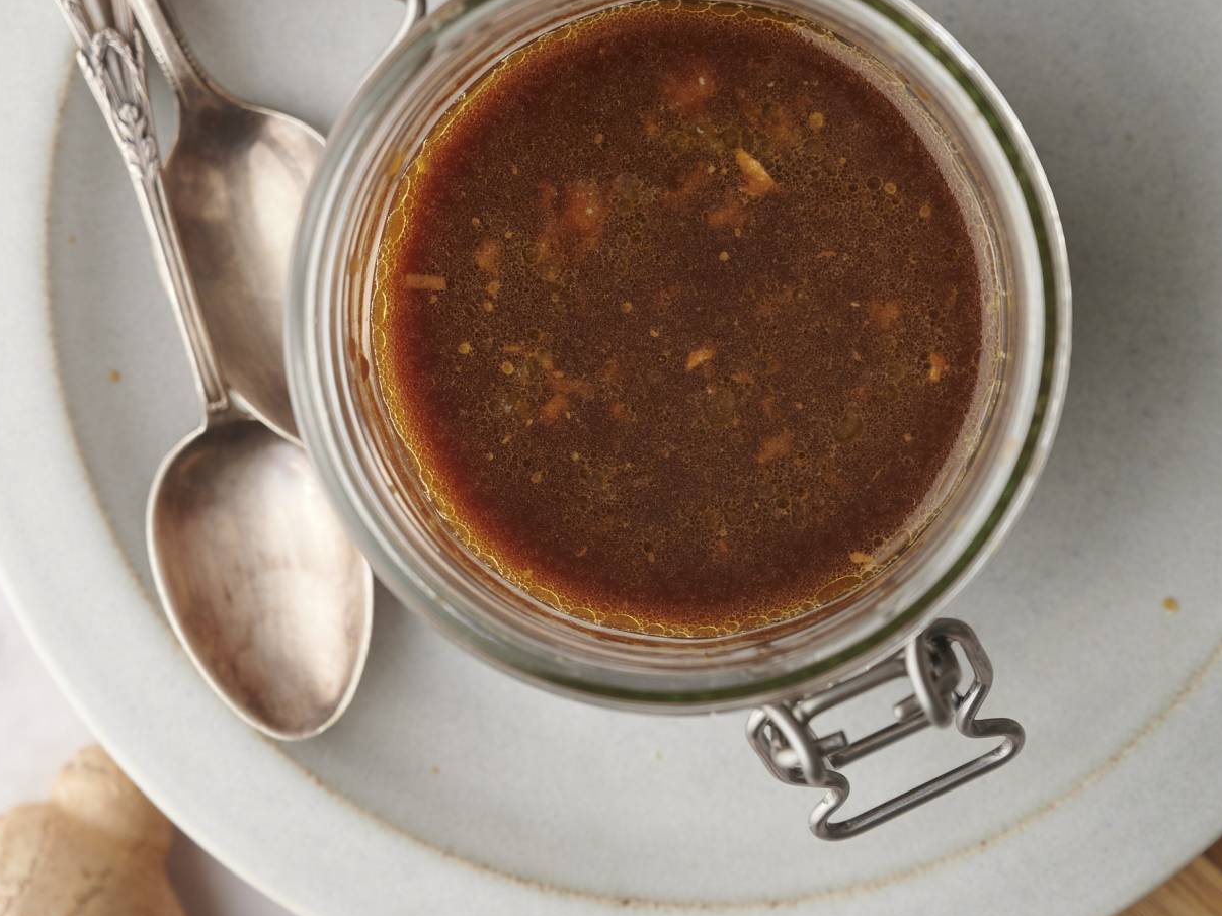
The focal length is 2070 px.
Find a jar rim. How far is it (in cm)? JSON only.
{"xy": [669, 655], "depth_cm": 27.7}
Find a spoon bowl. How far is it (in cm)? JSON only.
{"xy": [240, 230], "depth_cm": 30.1}
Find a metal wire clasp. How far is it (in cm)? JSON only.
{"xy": [910, 716], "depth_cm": 26.4}
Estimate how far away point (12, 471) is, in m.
0.301
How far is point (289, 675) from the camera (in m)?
0.298
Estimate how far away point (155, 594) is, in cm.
30.1
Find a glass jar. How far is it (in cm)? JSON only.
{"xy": [983, 442], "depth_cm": 27.2}
